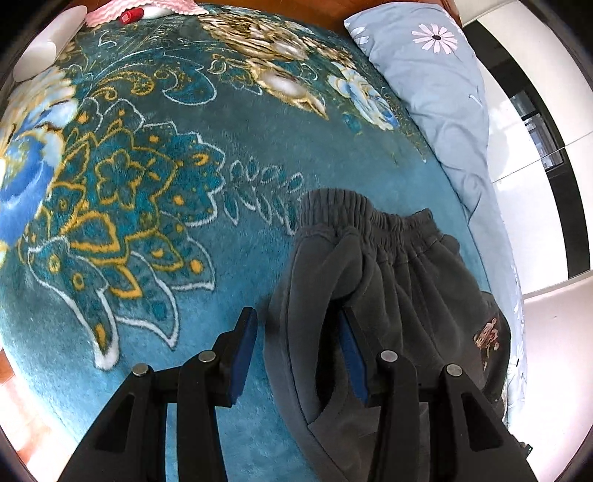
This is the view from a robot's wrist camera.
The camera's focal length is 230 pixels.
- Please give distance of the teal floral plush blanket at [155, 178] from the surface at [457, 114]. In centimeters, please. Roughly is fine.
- approximately 63 centimeters
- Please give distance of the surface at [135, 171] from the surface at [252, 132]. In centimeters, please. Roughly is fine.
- approximately 10 centimeters
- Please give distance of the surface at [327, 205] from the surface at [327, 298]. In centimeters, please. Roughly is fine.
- approximately 6 centimeters
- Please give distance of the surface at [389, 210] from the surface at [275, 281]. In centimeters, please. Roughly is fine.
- approximately 16 centimeters
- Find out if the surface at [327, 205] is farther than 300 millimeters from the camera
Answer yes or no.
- no
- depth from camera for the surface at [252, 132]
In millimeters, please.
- approximately 160 millimeters
